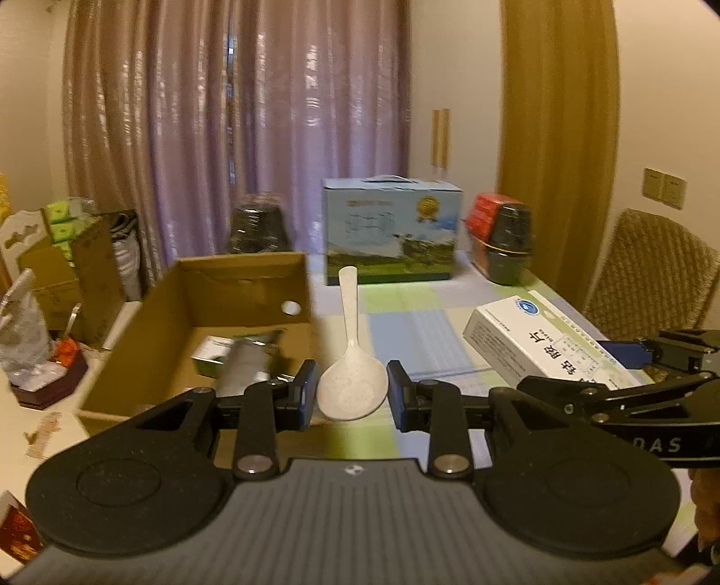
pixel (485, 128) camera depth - 82.0 cm
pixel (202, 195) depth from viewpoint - 144.4 cm
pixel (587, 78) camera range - 68.3 cm
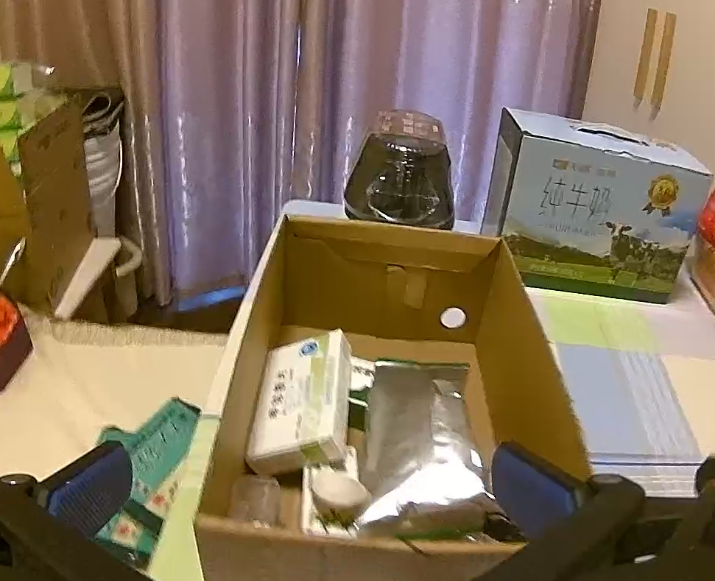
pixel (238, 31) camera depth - 138.7 cm
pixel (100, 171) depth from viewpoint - 134.7 cm
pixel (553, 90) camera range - 141.7 cm
